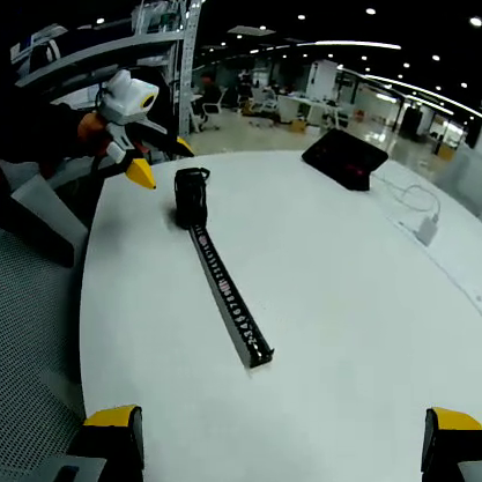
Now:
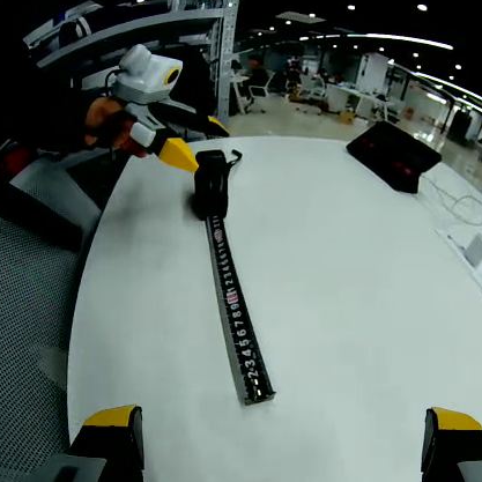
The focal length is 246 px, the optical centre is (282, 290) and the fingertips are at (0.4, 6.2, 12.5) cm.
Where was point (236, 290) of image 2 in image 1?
[227, 281]
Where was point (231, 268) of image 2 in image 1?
[220, 265]
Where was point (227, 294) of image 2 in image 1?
[219, 284]
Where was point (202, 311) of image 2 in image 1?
[200, 302]
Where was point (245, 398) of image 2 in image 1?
[250, 363]
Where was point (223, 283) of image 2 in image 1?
[215, 277]
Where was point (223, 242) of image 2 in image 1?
[208, 245]
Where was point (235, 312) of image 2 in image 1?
[229, 298]
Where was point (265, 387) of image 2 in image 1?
[264, 349]
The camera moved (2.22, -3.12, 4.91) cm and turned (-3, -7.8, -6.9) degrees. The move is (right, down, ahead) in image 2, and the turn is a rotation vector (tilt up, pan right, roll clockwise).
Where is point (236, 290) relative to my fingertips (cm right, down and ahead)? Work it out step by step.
Same point in image 1: (227, 281)
Lens distortion: small
Without the rotation = (227, 281) rotated by (3, 7.8, 6.9) degrees = (263, 264)
Shift in x = 263 − 236 = 27 px
Pixels from centre = 263 − 282 = -19 px
Depth = (focal length × move right − pixels from centre × move ahead) ÷ shift = (246 × 2.22 − (-19) × 4.91) ÷ 27 = (546.12 − (-93.29)) ÷ 27 = 639.41 ÷ 27 = 23.7 cm
Right of the camera = (x − centre x) × depth ÷ focal length = (236 − 282) × 23.7 ÷ 246 = -4.4 cm
Down from the camera = (y − centre y) × depth ÷ focal length = (290 − 290) × 23.7 ÷ 246 = 0.0 cm
From the fingertips = (right, down, depth) − fingertips = (-4.4, 0.0, 23.7) − (0.4, 6.2, 12.5) = (-4.8, -6.2, 11.2) cm
Would closing now pinch that exact spot? no
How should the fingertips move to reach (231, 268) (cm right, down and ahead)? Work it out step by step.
Same point in image 1: (220, 265)
Lens distortion: small
Without the rotation = (220, 265) rotated by (3, 7.8, 6.9) degrees = (258, 247)
Shift in x = 258 − 231 = 27 px
Pixels from centre = 258 − 282 = -24 px
Depth = (focal length × move right − pixels from centre × move ahead) ÷ shift = (246 × 2.22 − (-24) × 4.91) ÷ 27 = (546.12 − (-117.84)) ÷ 27 = 663.96 ÷ 27 = 24.6 cm
Right of the camera = (x − centre x) × depth ÷ focal length = (231 − 282) × 24.6 ÷ 246 = -5.1 cm
Down from the camera = (y − centre y) × depth ÷ focal length = (268 − 290) × 24.6 ÷ 246 = -2.2 cm
From the fingertips = (right, down, depth) − fingertips = (-5.1, -2.2, 24.6) − (0.4, 6.2, 12.5) = (-5.5, -8.4, 12.1) cm
Would closing now pinch that exact spot? no
